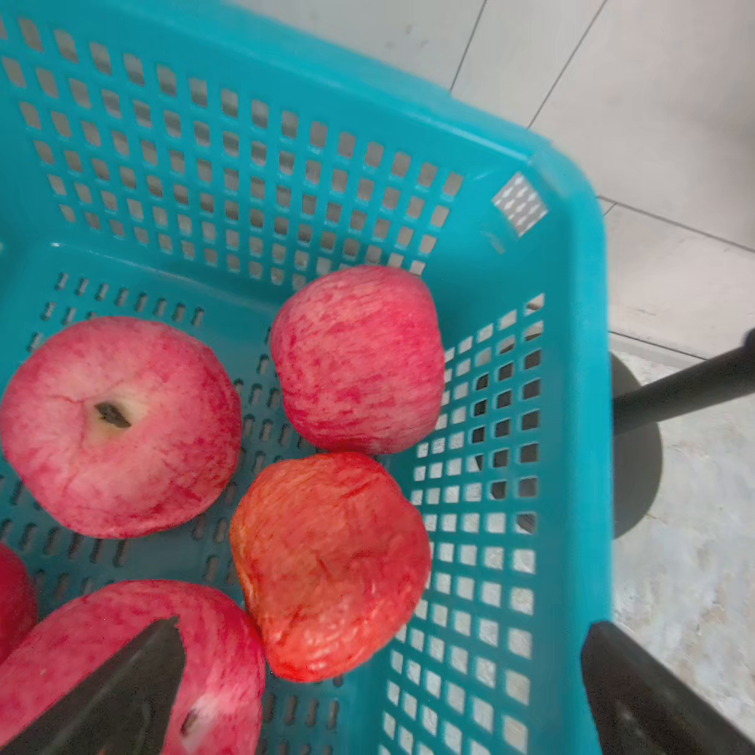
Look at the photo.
[request] Tell me the distance from the camera to the teal basket near (x=58, y=163). Answer in inches. Answer in JSON.
[reply] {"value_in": 6.6}
[request] Are the gripper fingertips closer than 2.6 in to the red apple near (x=121, y=407)? Answer in JSON.
[reply] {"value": false}
[request] Could you work out how far sideways the hand has to go to line up with the teal basket near (x=58, y=163) in inches? Answer in JSON. Use signs: + is right.
[reply] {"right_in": -5.1}
[request] In the eye-in-hand camera, how far vertically is the teal basket near (x=58, y=163) from the gripper's approach line in inches? Answer in JSON. Positive means up.
[reply] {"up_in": 3.5}
